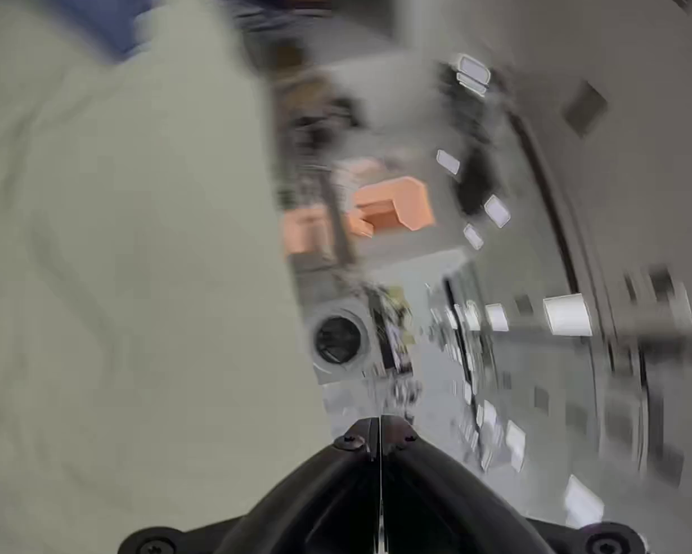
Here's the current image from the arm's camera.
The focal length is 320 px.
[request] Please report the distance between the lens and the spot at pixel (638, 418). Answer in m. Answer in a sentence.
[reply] That's 2.16 m.
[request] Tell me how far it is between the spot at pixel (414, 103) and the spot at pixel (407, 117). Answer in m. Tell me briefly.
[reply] About 0.46 m.
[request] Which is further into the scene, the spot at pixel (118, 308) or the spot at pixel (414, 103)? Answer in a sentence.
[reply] My answer is the spot at pixel (414, 103).
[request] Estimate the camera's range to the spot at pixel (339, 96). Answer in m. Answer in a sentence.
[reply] The camera is 5.73 m from the spot at pixel (339, 96).
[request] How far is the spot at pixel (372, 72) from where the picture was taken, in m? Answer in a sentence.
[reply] It's 5.24 m away.
